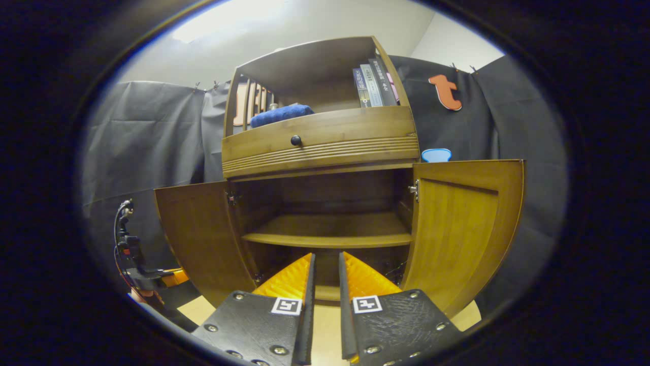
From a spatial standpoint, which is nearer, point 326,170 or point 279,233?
point 326,170

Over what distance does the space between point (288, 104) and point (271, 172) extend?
24.75 inches

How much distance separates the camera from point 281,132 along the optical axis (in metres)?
0.397

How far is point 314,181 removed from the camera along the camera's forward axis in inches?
29.66

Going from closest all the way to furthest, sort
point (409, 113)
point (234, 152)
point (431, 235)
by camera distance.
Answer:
point (431, 235) < point (409, 113) < point (234, 152)

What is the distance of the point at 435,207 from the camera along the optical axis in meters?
0.244

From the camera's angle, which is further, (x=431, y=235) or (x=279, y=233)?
(x=279, y=233)

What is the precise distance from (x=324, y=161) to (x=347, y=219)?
0.309 m

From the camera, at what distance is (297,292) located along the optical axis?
0.263 feet

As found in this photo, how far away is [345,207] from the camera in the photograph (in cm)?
71.6

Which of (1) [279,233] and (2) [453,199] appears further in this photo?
(1) [279,233]

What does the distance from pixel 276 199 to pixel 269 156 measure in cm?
36.5

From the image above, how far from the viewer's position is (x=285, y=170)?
0.395 meters

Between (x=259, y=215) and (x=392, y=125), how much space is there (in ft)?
1.794

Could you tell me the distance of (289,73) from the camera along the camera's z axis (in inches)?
25.13

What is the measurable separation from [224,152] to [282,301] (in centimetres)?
50.7

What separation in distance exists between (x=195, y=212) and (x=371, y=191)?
0.639 m

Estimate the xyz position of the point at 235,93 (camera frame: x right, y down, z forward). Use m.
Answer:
(-0.375, -0.440, 0.500)

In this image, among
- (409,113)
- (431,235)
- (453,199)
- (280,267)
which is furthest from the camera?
(280,267)

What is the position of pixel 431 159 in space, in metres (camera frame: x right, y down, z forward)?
(0.493, -0.145, 0.643)

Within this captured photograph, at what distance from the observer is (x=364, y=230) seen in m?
0.474

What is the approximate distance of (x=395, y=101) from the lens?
0.404m

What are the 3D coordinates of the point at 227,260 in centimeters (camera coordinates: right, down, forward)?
(-28.1, 23.8, 36.6)
